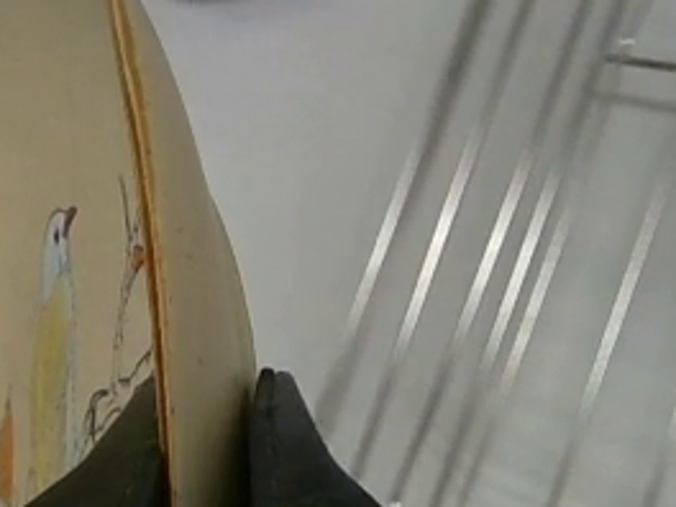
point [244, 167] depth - 48.7 centimetres
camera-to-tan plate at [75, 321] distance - 19.7 centimetres
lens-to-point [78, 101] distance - 19.2 centimetres
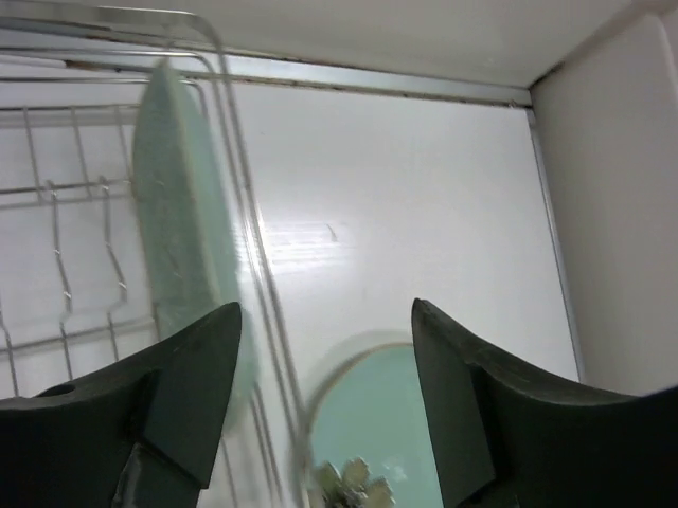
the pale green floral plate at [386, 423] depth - 39.2 centimetres
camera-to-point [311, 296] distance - 38.7 centimetres
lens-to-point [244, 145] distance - 38.5 centimetres
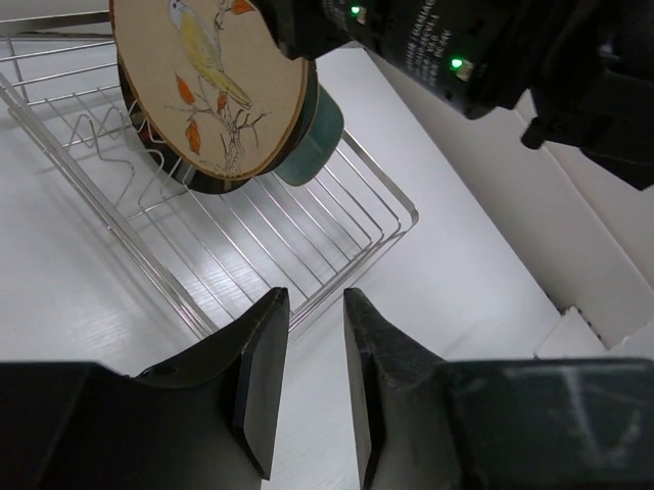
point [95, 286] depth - 39.8 centimetres
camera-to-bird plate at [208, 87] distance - 33.6 centimetres
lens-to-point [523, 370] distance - 3.3 centimetres
